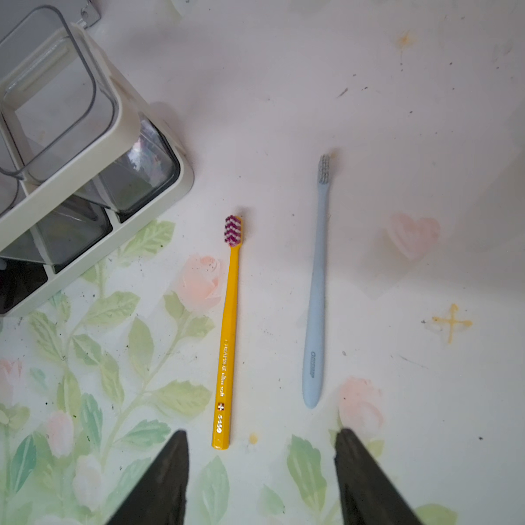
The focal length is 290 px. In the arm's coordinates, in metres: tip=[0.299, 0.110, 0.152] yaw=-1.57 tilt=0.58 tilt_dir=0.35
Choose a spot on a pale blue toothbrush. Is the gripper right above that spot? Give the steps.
Pale blue toothbrush: pixel (314, 336)
Going straight down, the gripper lands at: (303, 357)
Error right in the picture ≈ 0.010 m
Error up in the picture ≈ 0.016 m
Picture right, in the arm's axes = (cos(yaw), sin(yaw)) = (cos(-1.57), sin(-1.57)) = (0.001, -1.000)
Picture up, in the arm's axes = (-sin(yaw), cos(yaw)) = (1.000, 0.001)
Move = error right · picture right + error up · picture up = 0.010 · (0.001, -1.000) + 0.016 · (1.000, 0.001) = (0.016, -0.010) m
Goal = tip + move = (0.299, 0.110) + (0.016, -0.010) = (0.315, 0.100) m
Length of the move = √(0.016² + (-0.010)²) = 0.019 m
Lined up (within 0.02 m)? 0.019 < 0.02, so yes
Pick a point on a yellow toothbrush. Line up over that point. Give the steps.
Yellow toothbrush: pixel (221, 431)
Going straight down, the gripper lands at: (303, 357)
Error right in the picture ≈ -0.065 m
Error up in the picture ≈ -0.056 m
Picture right, in the arm's axes = (cos(yaw), sin(yaw)) = (cos(-1.57), sin(-1.57)) = (0.001, -1.000)
Picture up, in the arm's axes = (-sin(yaw), cos(yaw)) = (1.000, 0.001)
Move = error right · picture right + error up · picture up = -0.065 · (0.001, -1.000) + (-0.056) · (1.000, 0.001) = (-0.056, 0.065) m
Goal = tip + move = (0.299, 0.110) + (-0.056, 0.065) = (0.243, 0.175) m
Length of the move = √((-0.056)² + 0.065²) = 0.086 m
Lined up before moving (within 0.02 m)? 0.086 ≥ 0.02, so no
